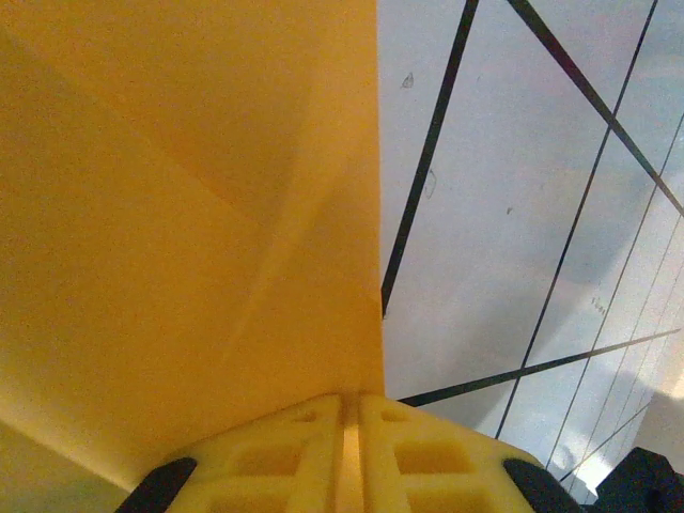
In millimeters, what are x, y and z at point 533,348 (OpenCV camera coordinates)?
(78, 36, 169)

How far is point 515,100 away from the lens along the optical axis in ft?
0.34

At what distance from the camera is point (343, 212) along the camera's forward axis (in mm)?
76

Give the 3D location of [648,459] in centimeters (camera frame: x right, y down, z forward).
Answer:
(9.2, 6.0, 12.5)

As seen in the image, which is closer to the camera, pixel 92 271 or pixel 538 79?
pixel 92 271

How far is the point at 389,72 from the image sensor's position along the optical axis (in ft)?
0.24

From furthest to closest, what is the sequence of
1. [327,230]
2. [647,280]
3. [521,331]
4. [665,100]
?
[647,280] → [665,100] → [521,331] → [327,230]

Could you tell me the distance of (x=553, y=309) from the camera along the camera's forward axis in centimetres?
17.0

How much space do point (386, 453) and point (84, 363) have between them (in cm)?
4.5

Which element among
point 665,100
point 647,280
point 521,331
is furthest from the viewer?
point 647,280

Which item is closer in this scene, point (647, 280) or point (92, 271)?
point (92, 271)

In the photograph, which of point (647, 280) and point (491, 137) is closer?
point (491, 137)

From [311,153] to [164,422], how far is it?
4.7 centimetres

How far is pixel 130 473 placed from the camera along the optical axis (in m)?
0.06

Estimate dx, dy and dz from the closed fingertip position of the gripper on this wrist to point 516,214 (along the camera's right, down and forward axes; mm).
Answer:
(50, -47, 29)

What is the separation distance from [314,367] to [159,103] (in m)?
0.05

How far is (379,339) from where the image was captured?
0.301 ft

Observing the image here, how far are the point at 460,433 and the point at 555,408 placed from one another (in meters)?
0.18

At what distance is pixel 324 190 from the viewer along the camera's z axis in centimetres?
7.2

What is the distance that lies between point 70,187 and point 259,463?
52 mm

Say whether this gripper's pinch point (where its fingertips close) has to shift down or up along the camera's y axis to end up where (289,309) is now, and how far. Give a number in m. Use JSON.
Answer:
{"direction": "up", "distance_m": 0.025}

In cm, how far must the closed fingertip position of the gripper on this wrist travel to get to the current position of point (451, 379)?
4.7

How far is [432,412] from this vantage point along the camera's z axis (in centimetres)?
12.5

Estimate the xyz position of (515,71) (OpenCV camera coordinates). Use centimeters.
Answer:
(4.2, -4.5, 10.0)

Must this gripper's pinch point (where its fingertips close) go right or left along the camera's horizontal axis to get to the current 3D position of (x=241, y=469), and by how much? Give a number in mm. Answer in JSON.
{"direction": "left", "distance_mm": 17}

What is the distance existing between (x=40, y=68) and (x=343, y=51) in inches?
1.62

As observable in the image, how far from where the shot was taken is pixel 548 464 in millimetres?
252
